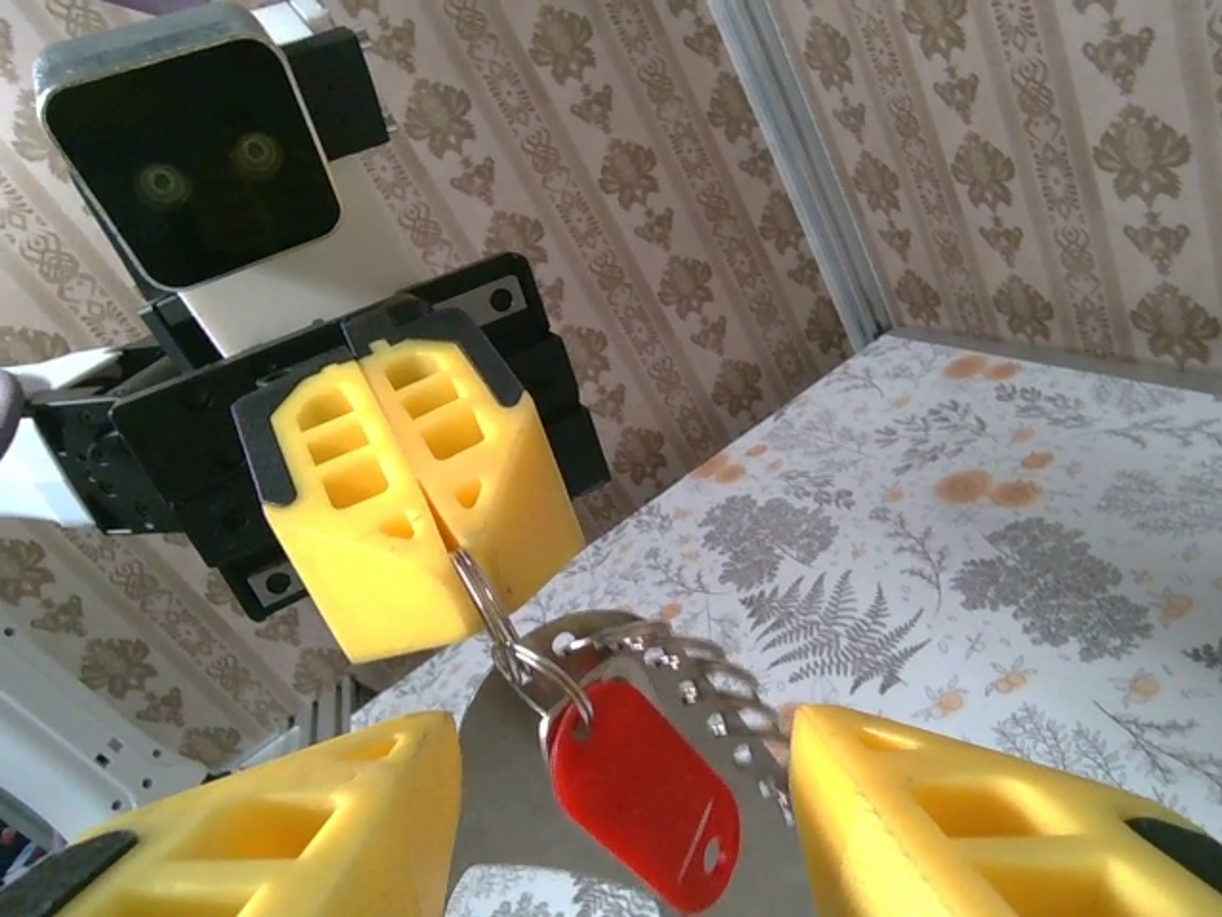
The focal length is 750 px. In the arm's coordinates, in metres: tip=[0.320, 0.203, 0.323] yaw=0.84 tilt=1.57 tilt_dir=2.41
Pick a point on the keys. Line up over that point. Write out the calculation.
Keys: at (640, 803)
Where the gripper would land: below the image
Offset right in the image: about -0.012 m
Offset up in the image: about 0.018 m
Image right, in the arm's axes = (cos(yaw), sin(yaw)) = (cos(0.84), sin(0.84)) = (0.667, 0.745)
Image up, in the arm's axes = (-sin(yaw), cos(yaw)) = (-0.745, 0.667)
Move = offset right * image right + offset up * image up = -0.012 * (0.667, 0.745) + 0.018 * (-0.745, 0.667) = (-0.021, 0.003) m
New position = tip + move = (0.320, 0.203) + (-0.021, 0.003) = (0.299, 0.206) m
Length of the move = sqrt((-0.021)^2 + 0.003^2) = 0.021 m
Lined up before the move (within 0.02 m)? 0.021 >= 0.02, so no
